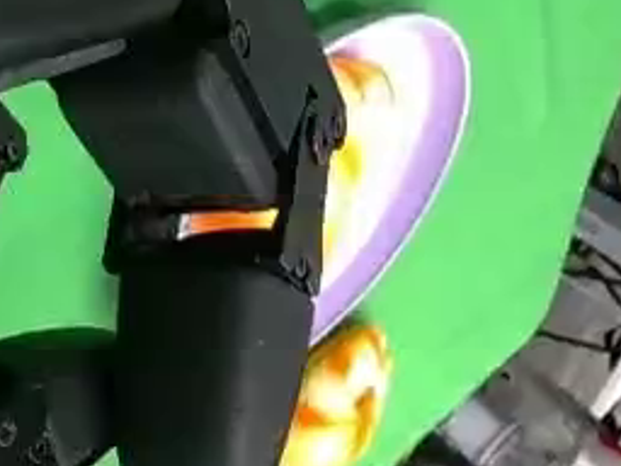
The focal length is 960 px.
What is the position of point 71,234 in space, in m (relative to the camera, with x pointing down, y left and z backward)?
(0.000, 0.083, -0.326)

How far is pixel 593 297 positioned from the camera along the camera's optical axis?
3373 mm

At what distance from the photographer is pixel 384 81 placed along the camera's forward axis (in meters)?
0.422

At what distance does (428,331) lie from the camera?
742 mm

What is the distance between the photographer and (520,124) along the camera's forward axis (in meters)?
0.621

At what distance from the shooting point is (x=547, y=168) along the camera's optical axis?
2.383 feet

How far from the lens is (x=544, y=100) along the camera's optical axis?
632mm

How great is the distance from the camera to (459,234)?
0.662m

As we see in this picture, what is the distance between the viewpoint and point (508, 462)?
2733 mm

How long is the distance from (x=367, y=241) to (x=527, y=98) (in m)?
0.169

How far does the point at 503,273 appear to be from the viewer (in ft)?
2.647

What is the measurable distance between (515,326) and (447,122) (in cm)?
52.0

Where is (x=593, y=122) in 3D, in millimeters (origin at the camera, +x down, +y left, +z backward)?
(-81, -207, -740)

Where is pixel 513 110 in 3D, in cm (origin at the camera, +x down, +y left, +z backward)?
(-7.4, -12.1, -59.8)
